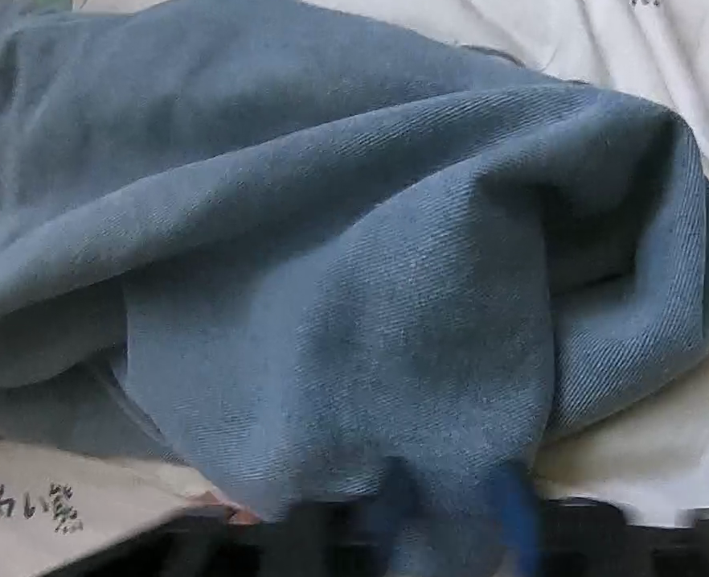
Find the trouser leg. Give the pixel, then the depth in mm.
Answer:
(227, 187), 148 mm

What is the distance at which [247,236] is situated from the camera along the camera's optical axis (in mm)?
156

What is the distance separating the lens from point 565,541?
0.251ft

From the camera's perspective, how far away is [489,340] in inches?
5.24

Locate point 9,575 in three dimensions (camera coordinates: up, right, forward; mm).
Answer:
(-147, -197, 256)

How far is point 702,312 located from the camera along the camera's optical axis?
13.5 centimetres

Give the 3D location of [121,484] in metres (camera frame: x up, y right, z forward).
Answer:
(-0.081, -0.103, 0.232)

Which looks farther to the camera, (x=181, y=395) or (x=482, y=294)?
(x=181, y=395)

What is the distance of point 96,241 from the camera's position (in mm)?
156

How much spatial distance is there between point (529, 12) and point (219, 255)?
0.18 meters

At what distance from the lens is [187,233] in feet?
0.50

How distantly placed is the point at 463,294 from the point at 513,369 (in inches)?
0.91

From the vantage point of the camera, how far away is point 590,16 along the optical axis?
22.9 centimetres

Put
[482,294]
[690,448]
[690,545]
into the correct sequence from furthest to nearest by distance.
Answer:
[690,448]
[482,294]
[690,545]

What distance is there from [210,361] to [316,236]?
45 mm

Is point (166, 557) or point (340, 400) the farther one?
point (340, 400)

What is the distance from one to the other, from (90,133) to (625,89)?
0.671ft

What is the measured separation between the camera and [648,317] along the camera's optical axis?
0.14 m
